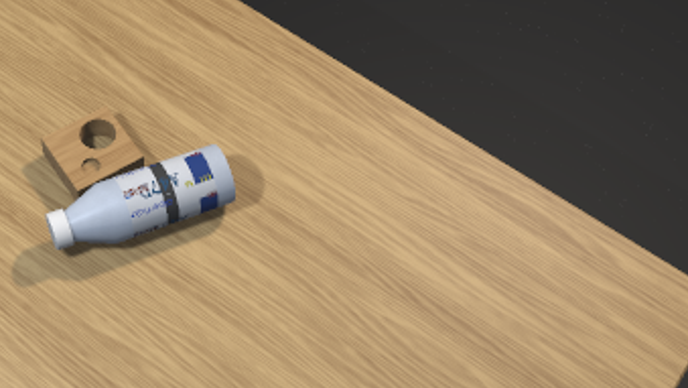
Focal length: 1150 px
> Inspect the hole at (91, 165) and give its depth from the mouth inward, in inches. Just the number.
0.2
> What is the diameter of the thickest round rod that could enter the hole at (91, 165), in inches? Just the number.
0.6
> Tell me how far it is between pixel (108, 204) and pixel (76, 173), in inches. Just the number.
2.3
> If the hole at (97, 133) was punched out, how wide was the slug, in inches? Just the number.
1.2
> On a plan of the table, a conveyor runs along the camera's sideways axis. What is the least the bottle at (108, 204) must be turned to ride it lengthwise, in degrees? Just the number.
27
